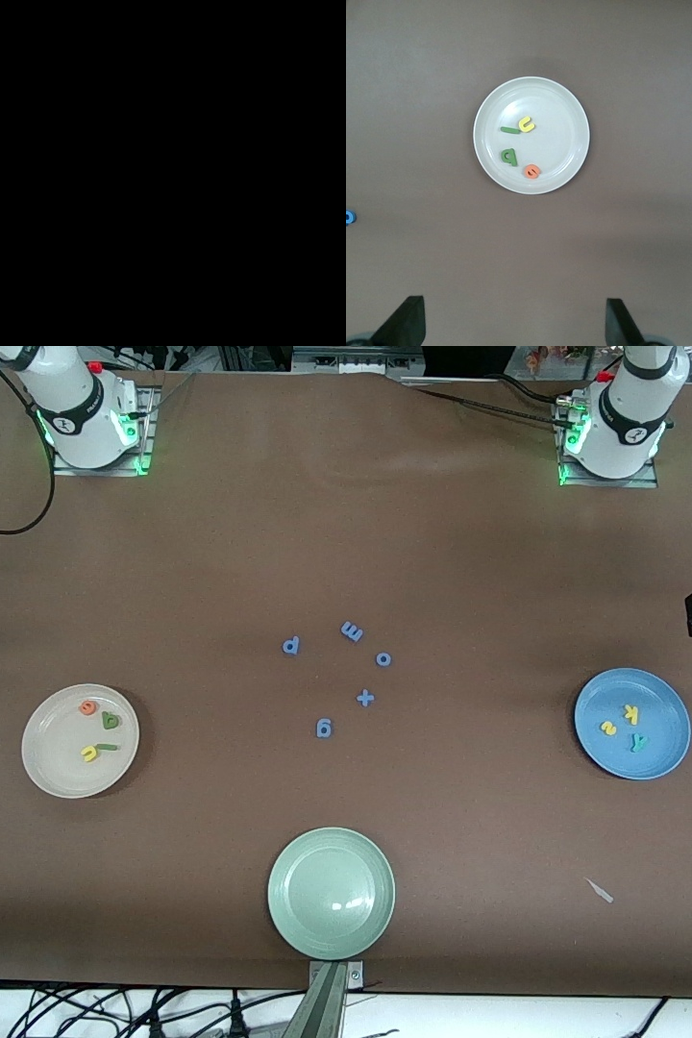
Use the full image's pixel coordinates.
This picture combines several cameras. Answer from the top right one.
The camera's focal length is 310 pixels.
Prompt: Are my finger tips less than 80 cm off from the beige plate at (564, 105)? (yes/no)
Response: Yes

